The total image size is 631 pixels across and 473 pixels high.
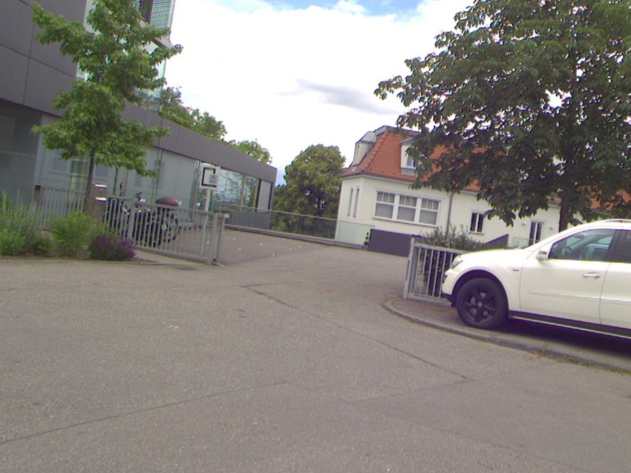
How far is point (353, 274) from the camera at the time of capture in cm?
1748

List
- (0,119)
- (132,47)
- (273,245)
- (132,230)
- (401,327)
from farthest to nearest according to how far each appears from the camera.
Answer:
(273,245)
(0,119)
(132,230)
(132,47)
(401,327)

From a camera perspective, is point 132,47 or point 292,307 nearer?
point 292,307

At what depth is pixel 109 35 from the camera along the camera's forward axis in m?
12.9

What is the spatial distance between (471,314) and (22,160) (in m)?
12.5

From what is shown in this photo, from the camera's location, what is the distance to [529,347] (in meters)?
8.43

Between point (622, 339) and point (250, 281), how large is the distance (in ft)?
22.7

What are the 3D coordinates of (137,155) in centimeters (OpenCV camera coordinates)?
(-329, -148, 1301)

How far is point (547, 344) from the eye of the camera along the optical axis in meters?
8.43

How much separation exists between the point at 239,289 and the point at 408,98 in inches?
206

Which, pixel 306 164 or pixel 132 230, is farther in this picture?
pixel 306 164

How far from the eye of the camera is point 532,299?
910cm

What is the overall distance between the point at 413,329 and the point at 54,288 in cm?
466

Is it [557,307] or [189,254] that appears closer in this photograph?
[557,307]

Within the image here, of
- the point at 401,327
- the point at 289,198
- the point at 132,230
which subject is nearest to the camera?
the point at 401,327

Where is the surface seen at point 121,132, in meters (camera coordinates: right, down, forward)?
(-3.64, -1.92, 13.21)

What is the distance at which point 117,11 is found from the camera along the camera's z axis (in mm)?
13270

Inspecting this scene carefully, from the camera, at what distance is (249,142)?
7510 centimetres

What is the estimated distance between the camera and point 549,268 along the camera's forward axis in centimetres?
900

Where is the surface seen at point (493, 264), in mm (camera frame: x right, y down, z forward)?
(2579, 393, 9437)

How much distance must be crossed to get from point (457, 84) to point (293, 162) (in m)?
58.4

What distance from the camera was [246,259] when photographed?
59.9 feet

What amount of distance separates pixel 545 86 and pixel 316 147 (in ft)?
196
